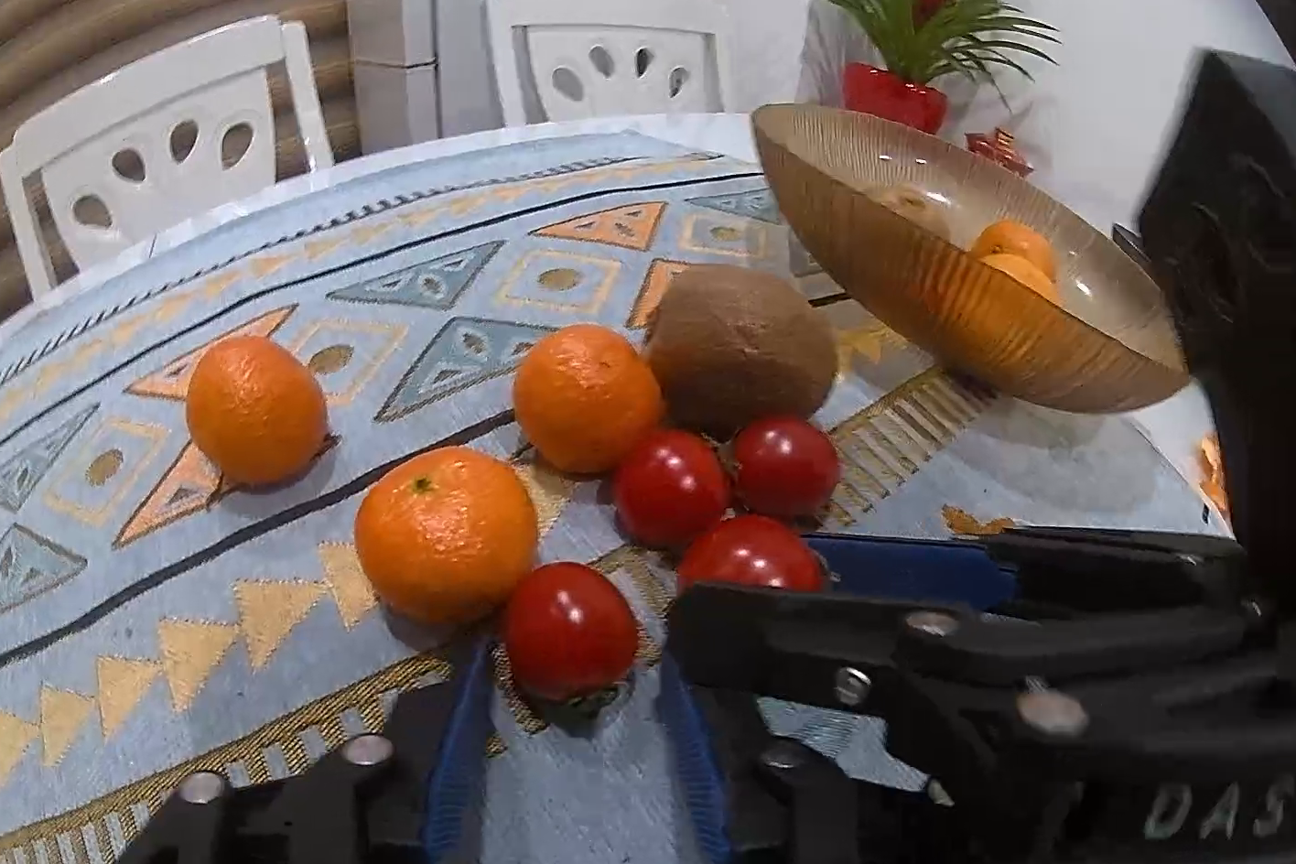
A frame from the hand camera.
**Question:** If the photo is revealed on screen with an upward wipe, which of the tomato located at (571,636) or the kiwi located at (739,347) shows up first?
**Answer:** The tomato

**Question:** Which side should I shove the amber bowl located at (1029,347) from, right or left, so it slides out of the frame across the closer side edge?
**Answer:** Left

